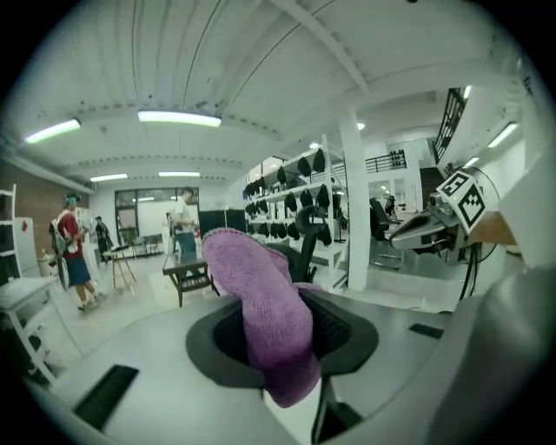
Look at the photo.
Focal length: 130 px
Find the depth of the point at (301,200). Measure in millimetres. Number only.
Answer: 1624
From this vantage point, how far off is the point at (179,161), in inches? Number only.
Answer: 116.3
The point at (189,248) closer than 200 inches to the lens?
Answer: yes
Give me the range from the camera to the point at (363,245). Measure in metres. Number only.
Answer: 1.577
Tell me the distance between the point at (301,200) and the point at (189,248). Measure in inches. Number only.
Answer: 78.6
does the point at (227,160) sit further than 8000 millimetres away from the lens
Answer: no
